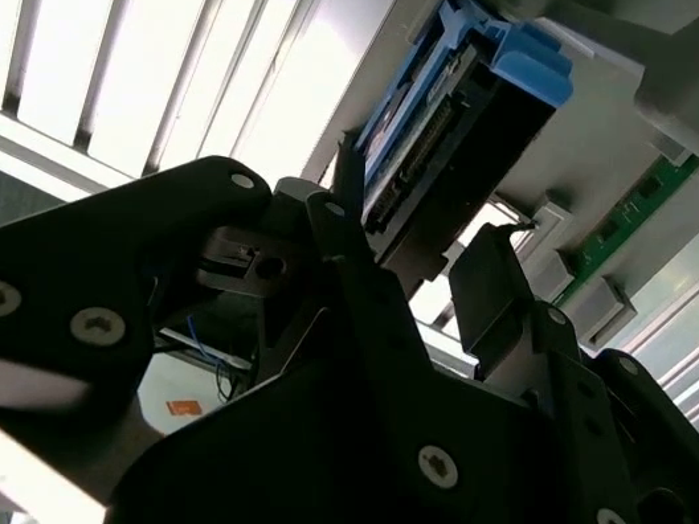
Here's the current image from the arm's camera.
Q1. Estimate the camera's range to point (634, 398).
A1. 10.5 centimeters, roughly.

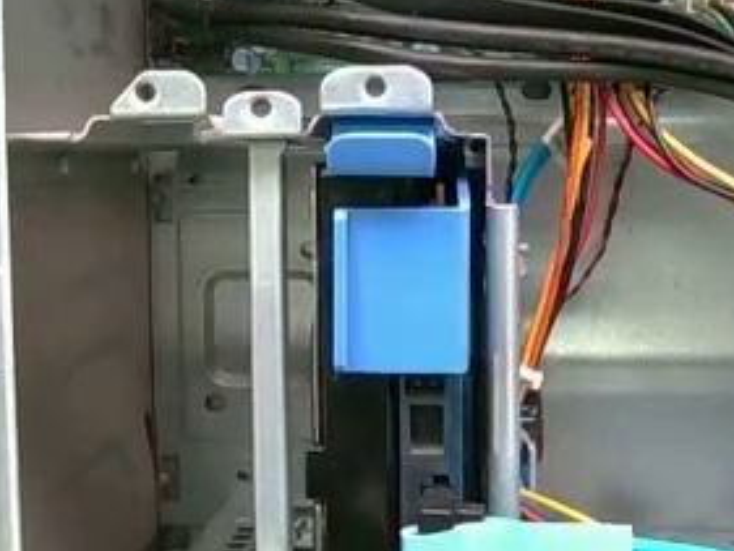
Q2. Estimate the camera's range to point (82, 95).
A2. 24.9 centimeters, roughly.

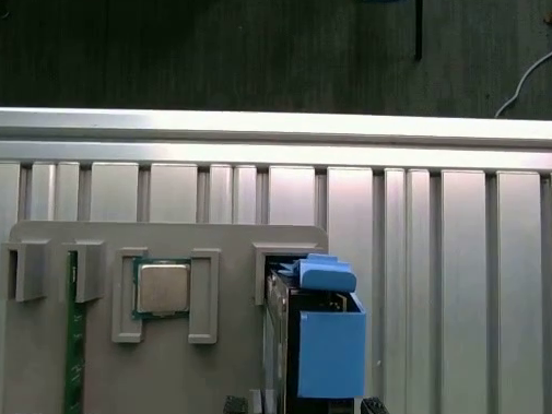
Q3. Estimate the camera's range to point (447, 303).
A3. 29.2 centimeters, roughly.

